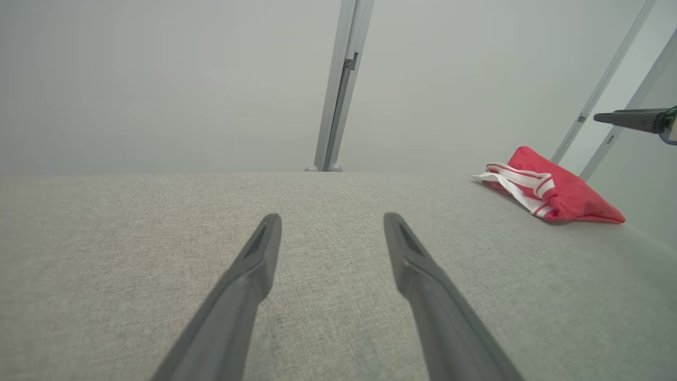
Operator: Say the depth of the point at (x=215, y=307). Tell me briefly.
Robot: Maybe 0.07 metres.
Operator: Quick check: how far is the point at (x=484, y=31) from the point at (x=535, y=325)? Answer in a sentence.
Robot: They're about 0.72 metres apart.
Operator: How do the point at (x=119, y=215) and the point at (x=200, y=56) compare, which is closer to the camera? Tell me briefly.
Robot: The point at (x=119, y=215).
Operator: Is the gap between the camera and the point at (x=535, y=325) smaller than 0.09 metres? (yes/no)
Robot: No.
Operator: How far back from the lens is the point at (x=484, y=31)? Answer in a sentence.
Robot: Its depth is about 0.65 metres.
